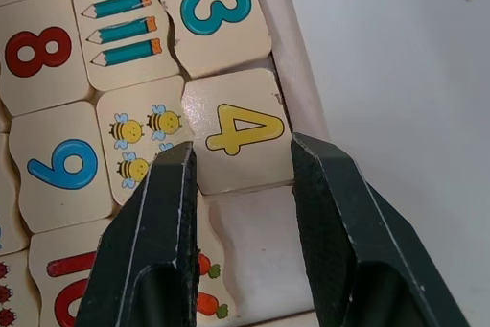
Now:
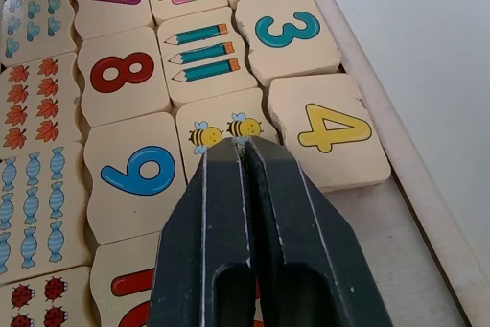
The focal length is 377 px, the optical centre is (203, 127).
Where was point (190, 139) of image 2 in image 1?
[110, 133]
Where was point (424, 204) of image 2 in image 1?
hidden
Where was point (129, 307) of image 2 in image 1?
[64, 285]
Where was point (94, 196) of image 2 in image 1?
[23, 189]
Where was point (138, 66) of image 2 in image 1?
[55, 45]
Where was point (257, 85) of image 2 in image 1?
[179, 73]
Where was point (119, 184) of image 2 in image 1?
[45, 178]
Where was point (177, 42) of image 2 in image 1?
[96, 15]
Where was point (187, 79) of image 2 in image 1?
[107, 62]
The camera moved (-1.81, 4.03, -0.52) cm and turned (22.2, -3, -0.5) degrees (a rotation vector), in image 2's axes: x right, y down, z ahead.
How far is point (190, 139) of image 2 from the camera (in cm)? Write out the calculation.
Same point in image 1: (110, 133)
Lens distortion: small
Corrected for the turn = (110, 133) rotated by (-22.2, 3, 0.5) degrees = (123, 286)
Parallax in y = 286 − 139 = 147 px
Pixels from centre = 286 − 127 = 159 px
Depth = (focal length × move down − pixels from centre × move ahead) / parallax = (377 × 4.03 − 159 × (-0.52)) / 147 = (1519.31 − (-82.68)) / 147 = 1601.99 / 147 = 10.9 cm
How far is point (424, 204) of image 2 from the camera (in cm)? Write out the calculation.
Same point in image 1: hidden, so can't triangulate
Depth ≈ 9.6 cm
